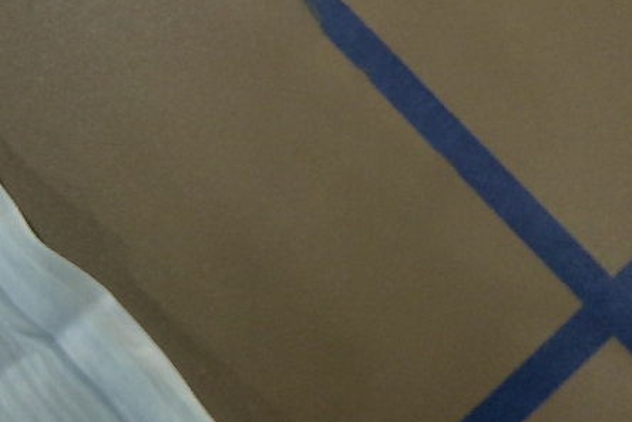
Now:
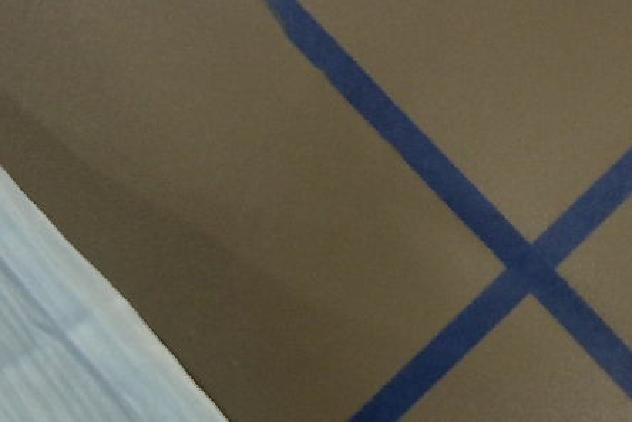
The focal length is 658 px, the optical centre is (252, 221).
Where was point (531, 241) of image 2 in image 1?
[613, 274]
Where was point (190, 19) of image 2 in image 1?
[214, 12]
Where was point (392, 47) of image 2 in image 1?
[444, 47]
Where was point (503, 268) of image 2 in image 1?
[580, 305]
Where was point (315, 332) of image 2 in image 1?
[352, 376]
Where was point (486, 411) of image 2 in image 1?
out of view
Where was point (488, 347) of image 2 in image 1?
[563, 400]
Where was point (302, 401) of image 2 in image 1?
out of view
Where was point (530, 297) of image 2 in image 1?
[613, 340]
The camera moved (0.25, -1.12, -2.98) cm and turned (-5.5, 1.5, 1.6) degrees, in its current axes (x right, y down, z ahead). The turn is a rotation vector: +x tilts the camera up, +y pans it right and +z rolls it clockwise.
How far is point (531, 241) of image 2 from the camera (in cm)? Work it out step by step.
In image 1: (613, 274)
Lens distortion: small
Corrected for the turn = (613, 274) rotated by (5.5, -1.5, -1.6) degrees = (591, 201)
Parallax in x = 591 - 531 = 60 px
Pixels from centre = 591 - 252 = 339 px
Depth = (focal length * move right - pixels from centre * move ahead) / parallax = (658 * 0.25 - 339 * (-2.98)) / 60 = (164.5 - (-1010.22)) / 60 = 1174.72 / 60 = 19.6 cm
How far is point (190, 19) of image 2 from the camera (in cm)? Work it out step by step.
In image 1: (214, 12)
Lens distortion: small
Corrected for the turn = (214, 12) rotated by (5.5, -1.5, -1.6) degrees = (188, -59)
Parallax in y = -59 - 19 = -78 px
Pixels from centre = -59 - 221 = -280 px
Depth = (focal length * move down - pixels from centre * move ahead) / parallax = (658 * (-1.12) - (-280) * (-2.98)) / (-78) = (-736.96 - 834.4) / (-78) = -1571.36 / (-78) = 20.1 cm
